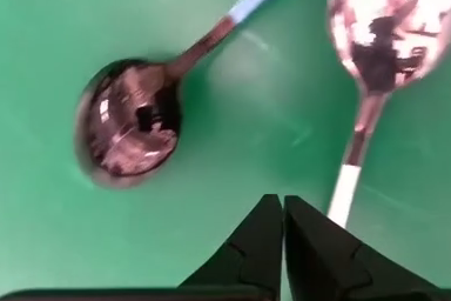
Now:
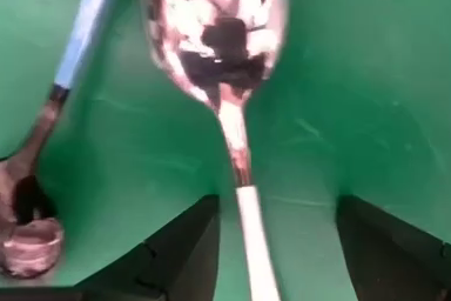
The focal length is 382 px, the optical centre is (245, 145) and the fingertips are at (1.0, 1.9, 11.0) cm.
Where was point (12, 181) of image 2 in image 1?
[157, 84]
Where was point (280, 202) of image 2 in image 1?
[368, 193]
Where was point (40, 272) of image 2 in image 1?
[125, 173]
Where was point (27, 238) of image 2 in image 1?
[136, 139]
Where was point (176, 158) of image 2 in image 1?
[295, 118]
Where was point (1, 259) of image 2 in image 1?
[104, 148]
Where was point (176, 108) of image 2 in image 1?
[322, 77]
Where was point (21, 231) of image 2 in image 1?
[134, 132]
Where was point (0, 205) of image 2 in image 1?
[128, 103]
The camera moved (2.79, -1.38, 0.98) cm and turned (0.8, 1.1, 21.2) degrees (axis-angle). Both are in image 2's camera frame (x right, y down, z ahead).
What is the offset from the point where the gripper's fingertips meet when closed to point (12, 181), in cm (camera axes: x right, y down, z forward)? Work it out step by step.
Same point in image 1: (157, 84)
Lens distortion: small
With the camera's turn undone = (157, 84) rotated by (-0.8, -1.1, -21.2) degrees = (134, 126)
Disparity in x = 134 − 12 = 122 px
Pixels from centre = 134 − 245 = -111 px
Depth = (focal length × move right − pixels from centre × move ahead) / disparity = (382 × 2.79 − (-111) × 0.98) / 122 = (1065.78 − (-108.78)) / 122 = 1174.56 / 122 = 9.6 cm
Right of the camera = (x − centre x) × depth / focal length = (12 − 245) × 9.6 / 382 = -5.9 cm
Down from the camera = (y − centre y) × depth / focal length = (181 − 145) × 9.6 / 382 = 0.9 cm
From the fingertips = (right, down, depth) − fingertips = (-5.9, 0.9, 9.6) − (1.0, 1.9, 11.0) = (-6.9, -1.0, -1.4) cm
Between the fingers? no
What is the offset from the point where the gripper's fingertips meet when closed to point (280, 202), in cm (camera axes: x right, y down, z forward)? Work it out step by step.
Same point in image 1: (368, 193)
Lens distortion: small
With the camera's turn undone = (368, 193) rotated by (-0.8, -1.1, -21.2) degrees = (370, 152)
Disparity in x = 370 − 280 = 90 px
Pixels from centre = 370 − 245 = 125 px
Depth = (focal length × move right − pixels from centre × move ahead) / disparity = (382 × 2.79 − 125 × 0.98) / 90 = (1065.78 − 122.5) / 90 = 943.28 / 90 = 10.5 cm
Right of the camera = (x − centre x) × depth / focal length = (280 − 245) × 10.5 / 382 = 1.0 cm
Down from the camera = (y − centre y) × depth / focal length = (202 − 145) × 10.5 / 382 = 1.6 cm
From the fingertips = (right, down, depth) − fingertips = (1.0, 1.6, 10.5) − (1.0, 1.9, 11.0) = (0.0, -0.3, -0.5) cm
Between the fingers? yes
